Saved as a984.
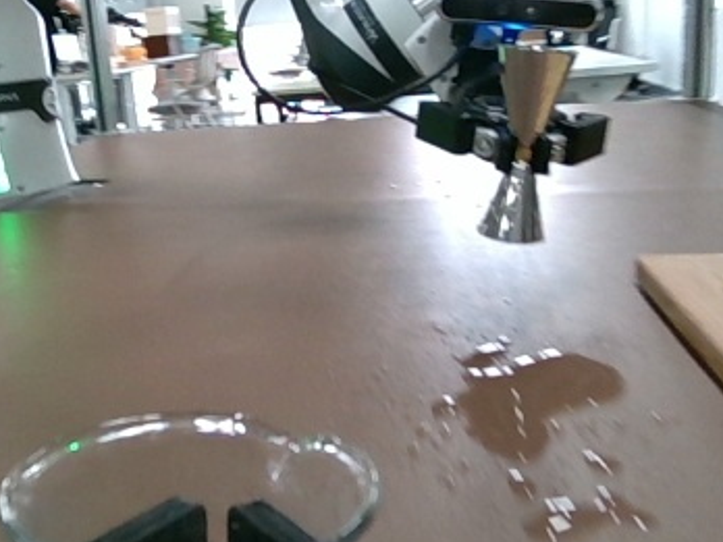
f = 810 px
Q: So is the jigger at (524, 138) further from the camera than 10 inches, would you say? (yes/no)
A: yes
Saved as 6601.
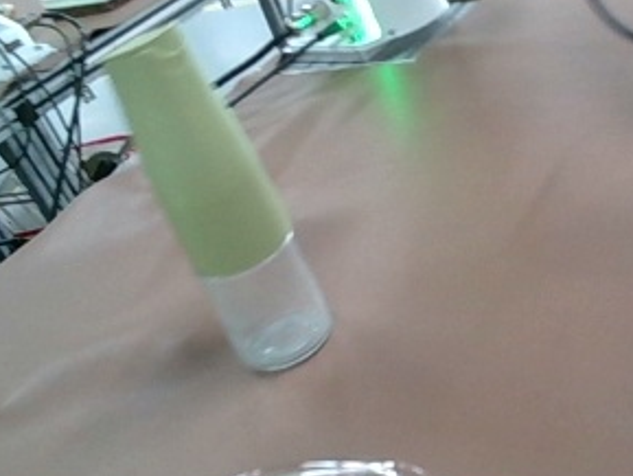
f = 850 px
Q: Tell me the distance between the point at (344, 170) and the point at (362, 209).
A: about 3.6 inches
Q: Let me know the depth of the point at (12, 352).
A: about 29.8 inches
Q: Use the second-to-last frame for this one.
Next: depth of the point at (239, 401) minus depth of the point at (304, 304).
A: about -5.5 inches
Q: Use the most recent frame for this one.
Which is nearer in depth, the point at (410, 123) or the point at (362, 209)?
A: the point at (362, 209)
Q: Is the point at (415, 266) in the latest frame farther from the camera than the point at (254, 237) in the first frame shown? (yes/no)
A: no
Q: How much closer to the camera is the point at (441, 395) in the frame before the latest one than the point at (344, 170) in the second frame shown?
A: 16.0 inches
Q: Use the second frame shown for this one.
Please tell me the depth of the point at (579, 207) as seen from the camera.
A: about 24.6 inches
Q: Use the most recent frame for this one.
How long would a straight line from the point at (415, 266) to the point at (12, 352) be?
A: about 14.1 inches
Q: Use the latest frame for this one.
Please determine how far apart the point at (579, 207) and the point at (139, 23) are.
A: about 53.1 inches
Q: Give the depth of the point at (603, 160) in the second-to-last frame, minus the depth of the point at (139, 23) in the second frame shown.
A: -30.4 inches
